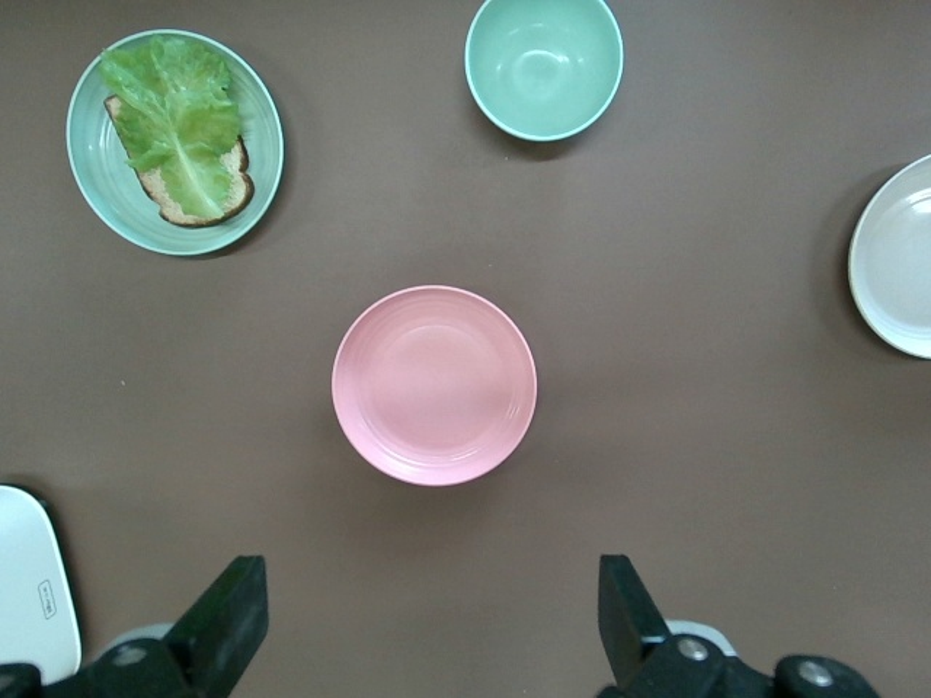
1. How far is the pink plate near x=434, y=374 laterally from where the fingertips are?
Just about 2.6 cm left.
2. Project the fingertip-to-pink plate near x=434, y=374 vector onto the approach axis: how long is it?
About 40.4 cm along the axis.
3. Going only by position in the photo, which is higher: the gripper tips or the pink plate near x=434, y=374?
The pink plate near x=434, y=374 is higher in the photo.
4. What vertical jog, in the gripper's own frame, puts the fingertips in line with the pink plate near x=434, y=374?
Around 0.8 cm up, I think.
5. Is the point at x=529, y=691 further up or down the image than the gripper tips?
In the image, the point at x=529, y=691 appears further down.
